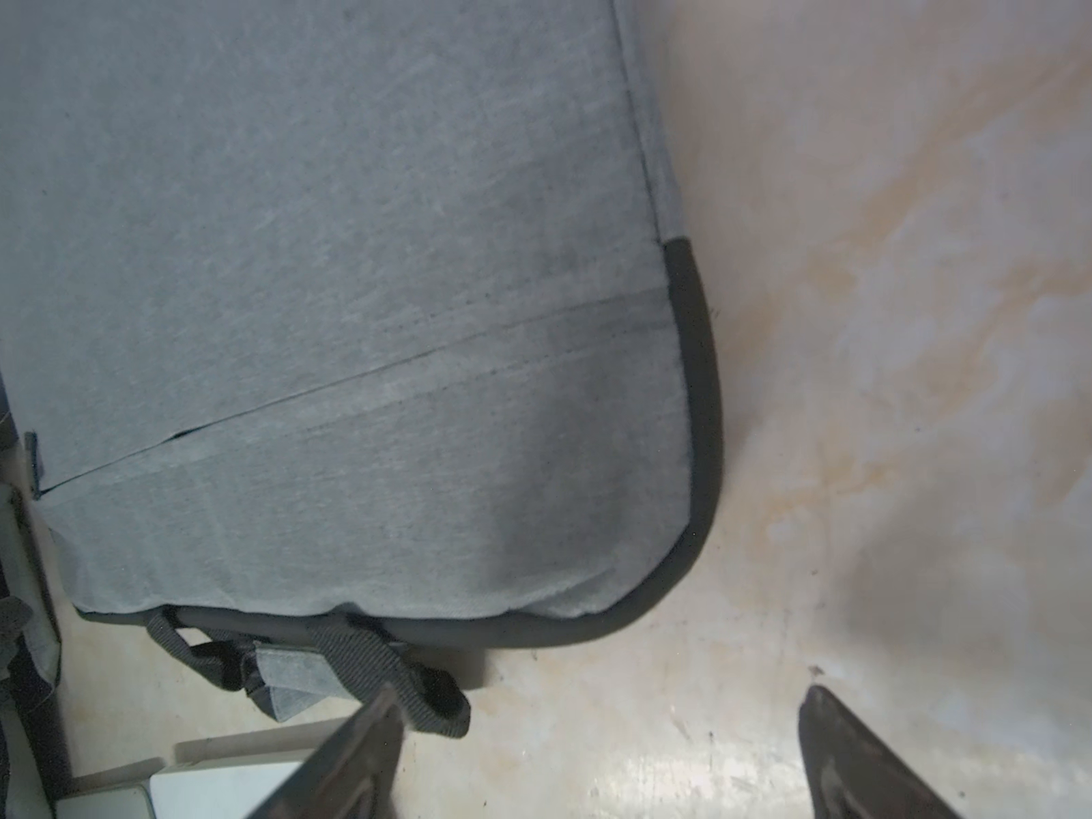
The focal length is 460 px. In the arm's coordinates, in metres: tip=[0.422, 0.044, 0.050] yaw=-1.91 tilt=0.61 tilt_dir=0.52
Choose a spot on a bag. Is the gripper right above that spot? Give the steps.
Bag: at (353, 322)
Where the gripper would land: (668, 611)
Error right in the image ≈ -0.078 m
Error up in the image ≈ 0.075 m
Image right, in the arm's axes = (cos(yaw), sin(yaw)) = (cos(-1.91), sin(-1.91)) = (-0.333, -0.943)
Image up, in the arm's axes = (-sin(yaw), cos(yaw)) = (0.943, -0.333)
Move = error right * image right + error up * image up = -0.078 * (-0.333, -0.943) + 0.075 * (0.943, -0.333) = (0.097, 0.049) m
New position = tip + move = (0.422, 0.044) + (0.097, 0.049) = (0.519, 0.093) m
Length of the move = sqrt(0.097^2 + 0.049^2) = 0.109 m
Lined up (within 0.02 m)? 0.109 >= 0.02, so no
